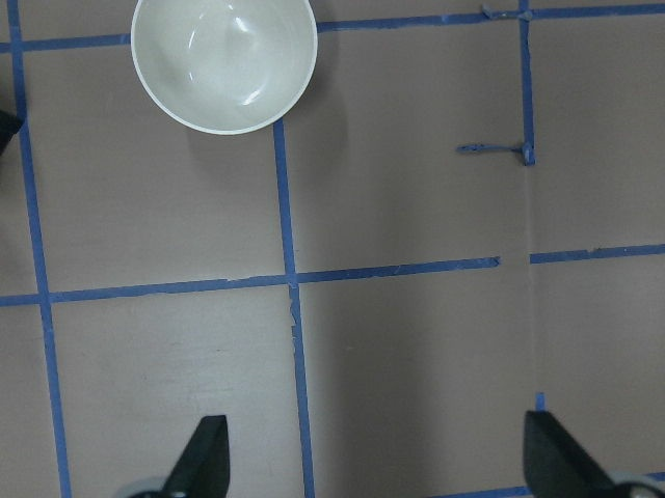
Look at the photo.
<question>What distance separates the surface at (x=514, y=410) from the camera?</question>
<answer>48.9 cm</answer>
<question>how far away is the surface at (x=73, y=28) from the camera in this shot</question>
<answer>45.1 cm</answer>
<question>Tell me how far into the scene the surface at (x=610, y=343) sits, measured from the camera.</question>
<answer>48.8 cm</answer>
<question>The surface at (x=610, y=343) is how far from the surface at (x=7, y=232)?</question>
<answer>60.4 cm</answer>
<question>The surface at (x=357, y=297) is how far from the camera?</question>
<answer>47.6 cm</answer>
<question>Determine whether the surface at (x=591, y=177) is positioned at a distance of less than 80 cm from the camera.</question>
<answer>Yes</answer>
